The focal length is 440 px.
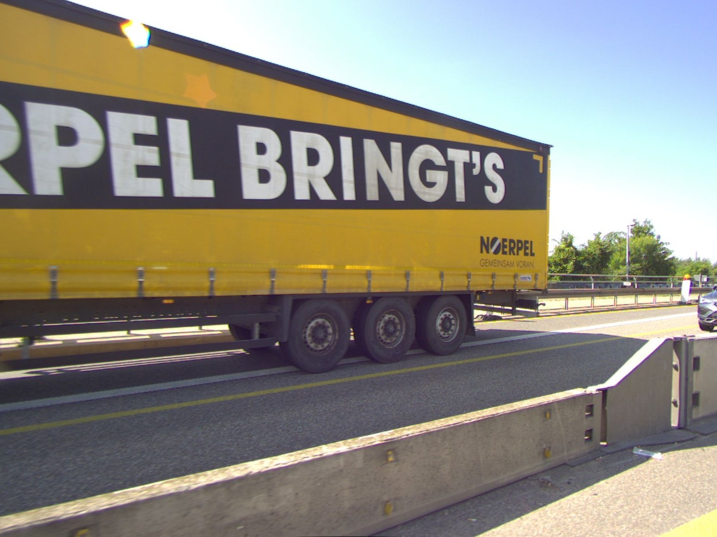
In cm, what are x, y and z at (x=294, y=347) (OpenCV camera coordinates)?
(-112, 133, 773)

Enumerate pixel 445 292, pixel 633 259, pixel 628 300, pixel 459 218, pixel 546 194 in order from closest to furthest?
pixel 459 218 < pixel 445 292 < pixel 546 194 < pixel 628 300 < pixel 633 259

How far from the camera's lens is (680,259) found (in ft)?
140

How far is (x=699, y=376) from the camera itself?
455 cm

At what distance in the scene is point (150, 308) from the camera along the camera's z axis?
16.9 feet

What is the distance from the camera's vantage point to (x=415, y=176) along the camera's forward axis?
23.7 feet

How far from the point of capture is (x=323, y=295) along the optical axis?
6.64 metres

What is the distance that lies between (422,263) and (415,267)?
219 mm

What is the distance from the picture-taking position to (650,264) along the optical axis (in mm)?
33152

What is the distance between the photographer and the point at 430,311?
302 inches

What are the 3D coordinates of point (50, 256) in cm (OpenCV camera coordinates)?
(-304, -12, 430)

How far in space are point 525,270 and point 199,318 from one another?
21.0ft

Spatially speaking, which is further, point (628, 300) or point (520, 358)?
point (628, 300)

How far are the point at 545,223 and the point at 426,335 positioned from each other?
395cm

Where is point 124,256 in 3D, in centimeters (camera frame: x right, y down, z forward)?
(-250, -12, 468)

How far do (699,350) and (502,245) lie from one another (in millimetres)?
4326

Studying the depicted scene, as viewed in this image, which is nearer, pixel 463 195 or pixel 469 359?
pixel 469 359

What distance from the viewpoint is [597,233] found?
96.8ft

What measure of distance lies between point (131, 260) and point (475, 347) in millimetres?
6118

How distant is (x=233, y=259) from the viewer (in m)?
5.41

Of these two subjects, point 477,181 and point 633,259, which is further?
point 633,259

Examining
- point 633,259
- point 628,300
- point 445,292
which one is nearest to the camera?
point 445,292

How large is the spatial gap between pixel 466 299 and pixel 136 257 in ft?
18.5
